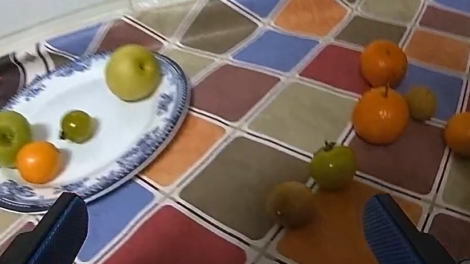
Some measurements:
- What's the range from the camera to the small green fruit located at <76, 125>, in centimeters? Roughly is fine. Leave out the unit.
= 27
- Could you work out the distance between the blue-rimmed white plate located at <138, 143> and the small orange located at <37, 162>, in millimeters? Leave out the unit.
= 82
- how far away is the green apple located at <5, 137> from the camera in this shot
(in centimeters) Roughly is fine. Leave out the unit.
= 25
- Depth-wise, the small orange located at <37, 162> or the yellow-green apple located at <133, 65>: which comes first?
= small orange
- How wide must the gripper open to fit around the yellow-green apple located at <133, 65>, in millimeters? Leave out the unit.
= 50
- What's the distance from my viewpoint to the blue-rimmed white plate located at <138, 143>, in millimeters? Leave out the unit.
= 261
